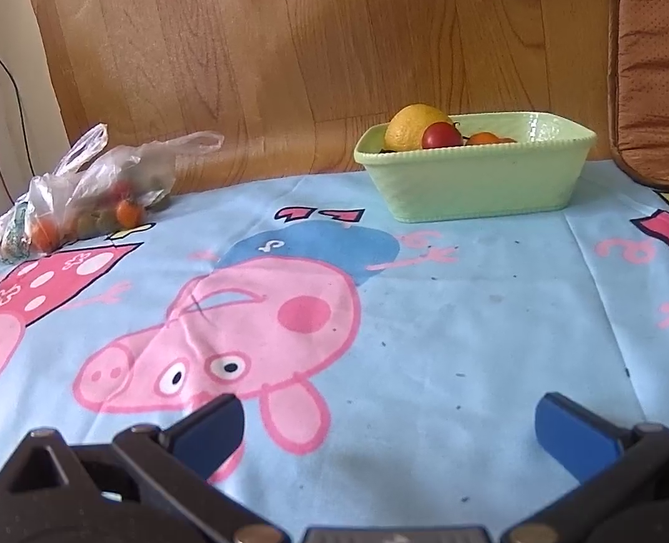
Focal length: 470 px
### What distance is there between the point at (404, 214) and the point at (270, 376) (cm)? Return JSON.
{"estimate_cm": 16.6}

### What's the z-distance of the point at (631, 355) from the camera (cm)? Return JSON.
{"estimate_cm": 15.8}

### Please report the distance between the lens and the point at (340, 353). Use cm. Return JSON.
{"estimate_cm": 20.4}

